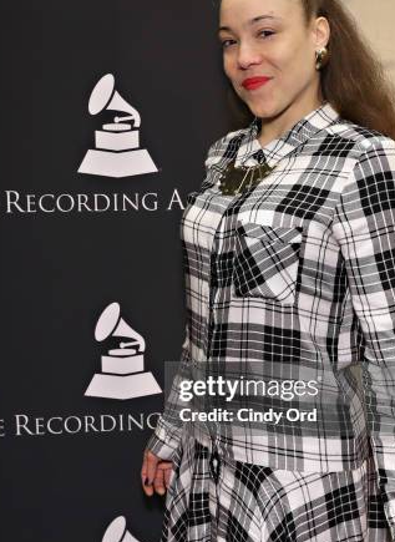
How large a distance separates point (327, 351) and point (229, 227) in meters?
0.28

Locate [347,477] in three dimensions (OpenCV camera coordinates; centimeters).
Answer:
(26, 37, 153)

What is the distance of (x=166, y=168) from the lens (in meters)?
2.19

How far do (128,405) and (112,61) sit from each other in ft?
2.86

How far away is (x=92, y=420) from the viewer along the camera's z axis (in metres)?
2.24

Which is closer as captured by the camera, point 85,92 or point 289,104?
point 289,104

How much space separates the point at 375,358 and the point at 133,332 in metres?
0.90

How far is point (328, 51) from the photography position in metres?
1.59

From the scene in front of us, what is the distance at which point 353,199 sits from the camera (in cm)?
142

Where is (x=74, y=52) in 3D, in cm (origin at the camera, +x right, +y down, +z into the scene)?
(-30, -53, 211)

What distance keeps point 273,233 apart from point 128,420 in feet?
3.11

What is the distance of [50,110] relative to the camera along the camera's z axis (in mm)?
2124

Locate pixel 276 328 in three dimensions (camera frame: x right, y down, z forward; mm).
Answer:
(136, 99, 1501)

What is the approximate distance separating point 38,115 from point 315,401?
1.05m

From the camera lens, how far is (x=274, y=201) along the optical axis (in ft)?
4.90

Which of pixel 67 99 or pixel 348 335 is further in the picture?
pixel 67 99

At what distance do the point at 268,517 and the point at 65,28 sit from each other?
1.26 meters

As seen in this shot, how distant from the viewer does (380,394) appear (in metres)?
1.46

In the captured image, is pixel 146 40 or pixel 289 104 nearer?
pixel 289 104

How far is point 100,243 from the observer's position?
2.19 meters

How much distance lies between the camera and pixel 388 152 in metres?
1.43
